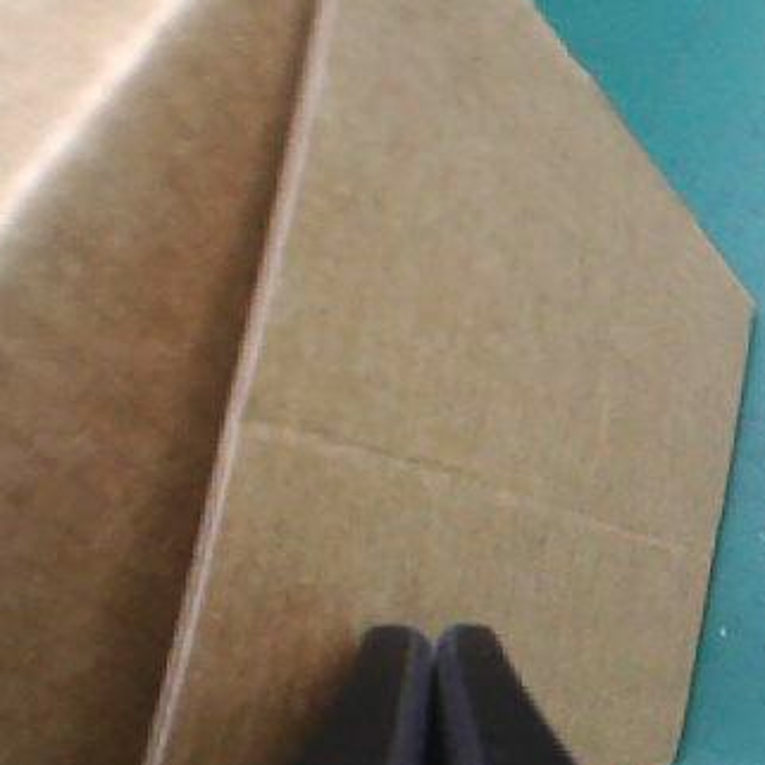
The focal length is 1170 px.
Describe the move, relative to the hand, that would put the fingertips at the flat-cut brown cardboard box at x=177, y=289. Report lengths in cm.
2.1 cm to the left / 4.7 cm up / 0.8 cm back
